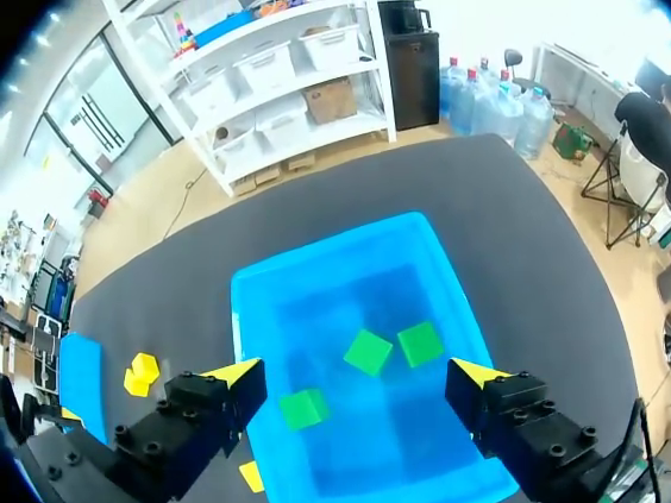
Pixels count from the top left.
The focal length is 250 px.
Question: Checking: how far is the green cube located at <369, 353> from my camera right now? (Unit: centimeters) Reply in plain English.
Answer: The camera is separated from the green cube located at <369, 353> by 19 cm.

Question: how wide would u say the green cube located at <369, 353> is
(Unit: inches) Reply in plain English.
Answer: The green cube located at <369, 353> measures 1 in across.

